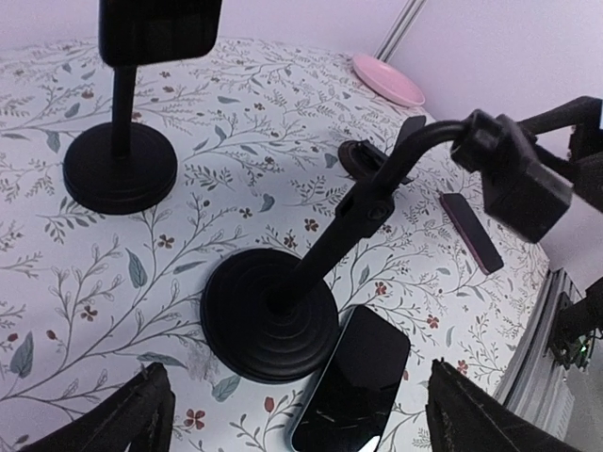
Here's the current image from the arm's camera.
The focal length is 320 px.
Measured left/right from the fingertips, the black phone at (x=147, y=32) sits 7.8cm left.
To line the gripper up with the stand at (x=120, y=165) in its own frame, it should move 15.9cm left and 2.4cm up.
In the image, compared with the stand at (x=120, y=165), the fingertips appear lower.
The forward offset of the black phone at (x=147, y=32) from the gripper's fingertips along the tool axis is 9.9cm.
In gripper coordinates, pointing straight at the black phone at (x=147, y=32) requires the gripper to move up.
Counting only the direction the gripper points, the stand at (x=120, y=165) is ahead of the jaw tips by 18.7cm.
